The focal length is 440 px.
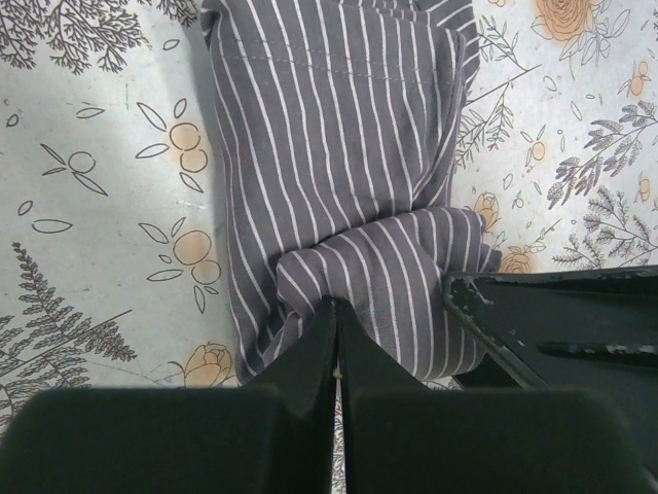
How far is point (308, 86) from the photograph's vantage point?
0.147m

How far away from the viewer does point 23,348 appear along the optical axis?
5.29 inches

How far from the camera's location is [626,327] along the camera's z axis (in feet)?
0.408

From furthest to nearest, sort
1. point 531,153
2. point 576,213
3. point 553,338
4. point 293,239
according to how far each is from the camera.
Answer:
point 576,213, point 531,153, point 293,239, point 553,338

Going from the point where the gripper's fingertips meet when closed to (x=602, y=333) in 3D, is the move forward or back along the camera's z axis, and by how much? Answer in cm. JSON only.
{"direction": "back", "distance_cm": 2.4}

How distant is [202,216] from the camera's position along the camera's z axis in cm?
15.2

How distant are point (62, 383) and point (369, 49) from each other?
0.148 meters

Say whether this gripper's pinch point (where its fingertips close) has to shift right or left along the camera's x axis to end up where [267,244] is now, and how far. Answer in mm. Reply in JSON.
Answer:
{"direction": "left", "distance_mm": 23}

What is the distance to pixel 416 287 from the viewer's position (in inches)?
5.85

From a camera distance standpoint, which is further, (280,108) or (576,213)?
(576,213)

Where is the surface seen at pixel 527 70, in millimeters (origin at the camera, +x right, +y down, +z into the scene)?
(96, -85, 209)

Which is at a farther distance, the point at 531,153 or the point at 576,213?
the point at 576,213

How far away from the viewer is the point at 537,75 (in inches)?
8.36

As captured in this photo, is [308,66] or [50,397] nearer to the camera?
[50,397]

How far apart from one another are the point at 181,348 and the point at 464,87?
5.84 inches

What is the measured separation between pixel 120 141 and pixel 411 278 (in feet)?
0.335

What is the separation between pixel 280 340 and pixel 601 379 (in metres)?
0.095

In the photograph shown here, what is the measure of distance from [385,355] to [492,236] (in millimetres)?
138

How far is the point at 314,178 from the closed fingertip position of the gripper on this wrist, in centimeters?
4.4

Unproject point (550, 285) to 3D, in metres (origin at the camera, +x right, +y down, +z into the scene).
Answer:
(0.070, 0.012, 0.136)

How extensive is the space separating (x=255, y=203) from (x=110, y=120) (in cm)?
5.0

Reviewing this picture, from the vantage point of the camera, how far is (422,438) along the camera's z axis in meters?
0.031

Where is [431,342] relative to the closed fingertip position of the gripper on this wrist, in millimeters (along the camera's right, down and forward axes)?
(33, 13, 5)

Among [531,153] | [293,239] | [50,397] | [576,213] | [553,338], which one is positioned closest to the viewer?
[50,397]

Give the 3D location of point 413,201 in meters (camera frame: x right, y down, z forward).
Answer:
(0.033, -0.018, 0.171)

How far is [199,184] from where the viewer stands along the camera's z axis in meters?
0.151

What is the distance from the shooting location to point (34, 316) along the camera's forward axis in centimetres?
13.4
